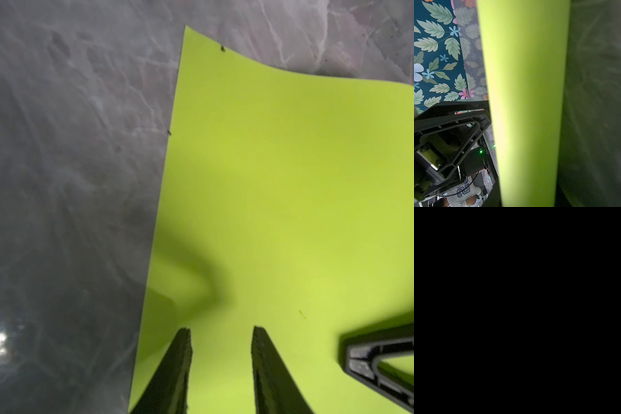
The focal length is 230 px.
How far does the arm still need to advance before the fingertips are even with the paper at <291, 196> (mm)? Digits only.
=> 49
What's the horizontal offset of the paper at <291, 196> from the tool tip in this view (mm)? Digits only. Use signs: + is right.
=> 35
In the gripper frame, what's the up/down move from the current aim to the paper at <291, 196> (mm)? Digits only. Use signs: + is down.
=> -38
